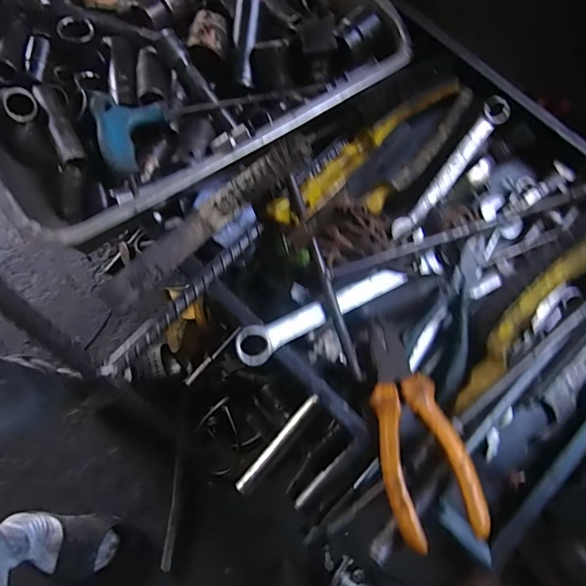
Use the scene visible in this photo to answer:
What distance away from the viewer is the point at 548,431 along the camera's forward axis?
394mm

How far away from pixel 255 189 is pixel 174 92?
4.38 inches

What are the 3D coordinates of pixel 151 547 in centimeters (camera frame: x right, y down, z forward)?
(-30.4, 54.8, 96.8)

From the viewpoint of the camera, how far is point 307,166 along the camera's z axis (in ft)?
1.388

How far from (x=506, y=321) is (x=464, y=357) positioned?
0.046 m

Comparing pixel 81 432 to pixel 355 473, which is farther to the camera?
pixel 81 432

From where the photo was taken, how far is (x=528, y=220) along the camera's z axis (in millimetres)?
434

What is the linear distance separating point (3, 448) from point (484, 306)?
43.46 inches

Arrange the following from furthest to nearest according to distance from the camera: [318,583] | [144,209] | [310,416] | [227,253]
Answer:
[318,583] > [310,416] > [227,253] > [144,209]

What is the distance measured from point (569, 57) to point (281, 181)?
0.657m

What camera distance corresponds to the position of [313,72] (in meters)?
0.434

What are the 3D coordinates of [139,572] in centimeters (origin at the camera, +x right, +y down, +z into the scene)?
(-32.5, 59.4, 95.4)

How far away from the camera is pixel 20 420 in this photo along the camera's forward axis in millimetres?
714

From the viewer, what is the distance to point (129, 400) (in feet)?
3.341

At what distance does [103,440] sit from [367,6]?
0.994 m

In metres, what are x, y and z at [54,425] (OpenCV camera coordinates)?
(-0.554, 0.308, 1.045)

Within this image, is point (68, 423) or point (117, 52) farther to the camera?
point (68, 423)

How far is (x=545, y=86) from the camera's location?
79.6cm

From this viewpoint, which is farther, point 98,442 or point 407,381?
point 98,442

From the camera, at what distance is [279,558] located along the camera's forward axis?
966 mm

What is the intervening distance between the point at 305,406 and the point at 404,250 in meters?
0.315

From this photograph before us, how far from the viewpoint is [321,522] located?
2.013 feet

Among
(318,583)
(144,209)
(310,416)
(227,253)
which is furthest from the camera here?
(318,583)
